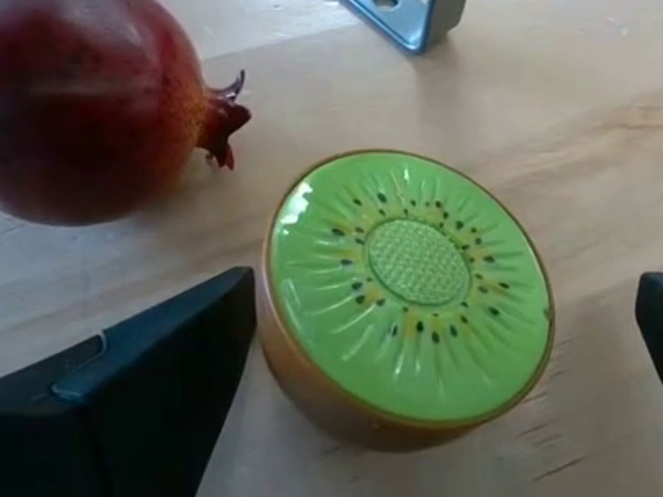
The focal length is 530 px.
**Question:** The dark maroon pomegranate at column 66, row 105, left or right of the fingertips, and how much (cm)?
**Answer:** 6.3 to the left

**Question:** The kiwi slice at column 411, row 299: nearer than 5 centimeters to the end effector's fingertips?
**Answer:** Yes

